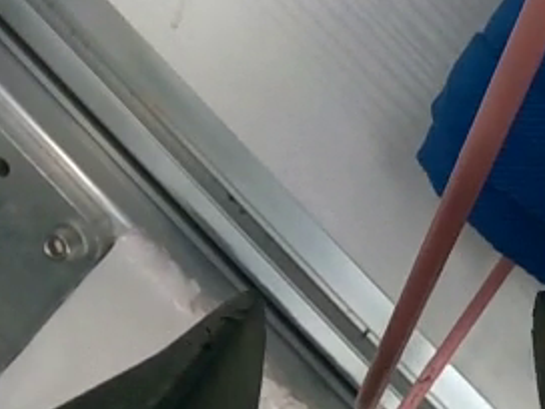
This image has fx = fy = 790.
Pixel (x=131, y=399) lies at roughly 9.8 centimetres from the camera.
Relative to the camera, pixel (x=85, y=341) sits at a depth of 25.7 centimetres.
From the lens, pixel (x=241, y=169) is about 22.9 centimetres away.
